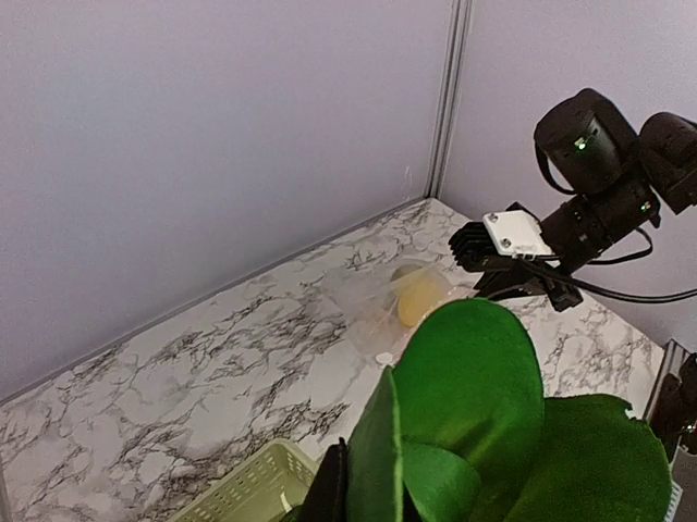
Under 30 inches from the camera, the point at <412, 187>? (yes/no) No.
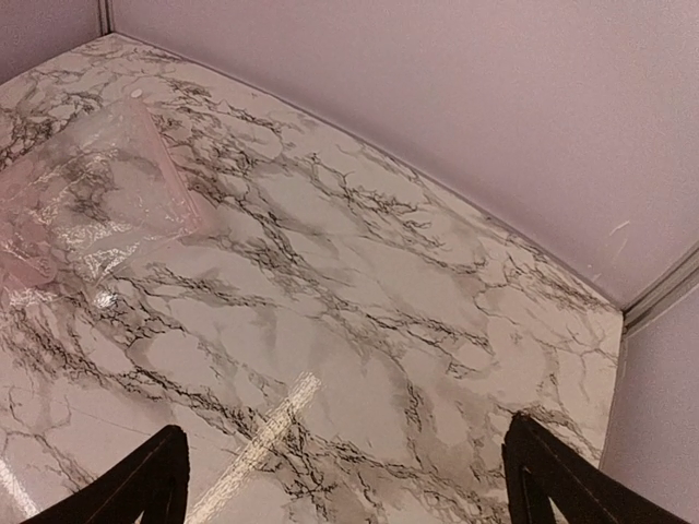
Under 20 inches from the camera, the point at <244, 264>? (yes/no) Yes.
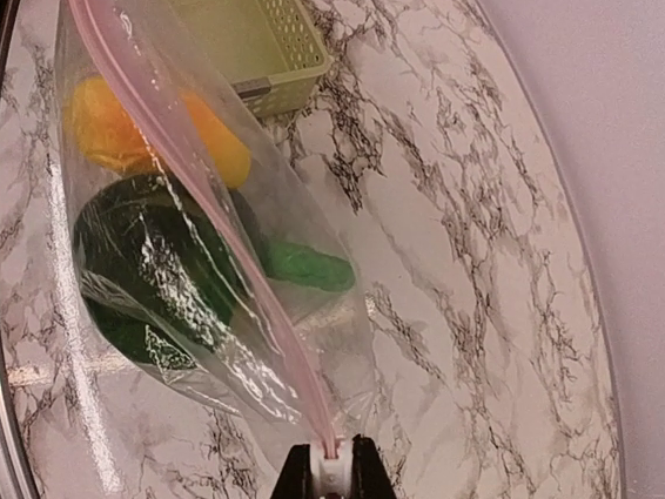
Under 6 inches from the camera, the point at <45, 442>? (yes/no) No.
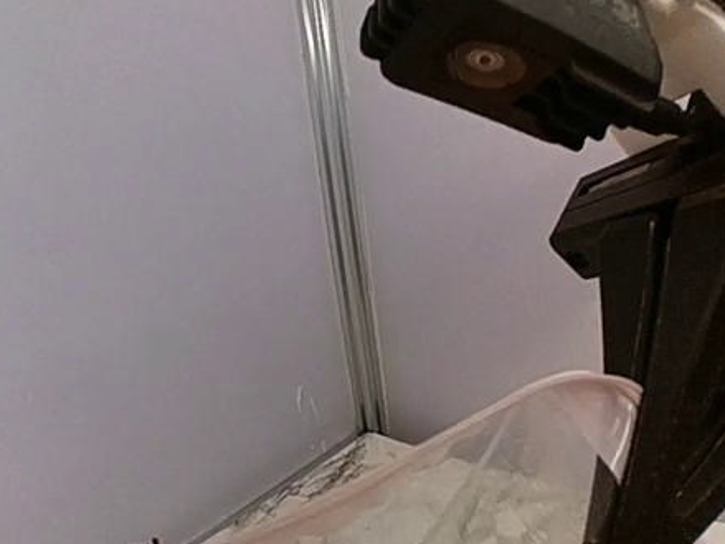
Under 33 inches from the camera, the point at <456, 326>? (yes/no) Yes.
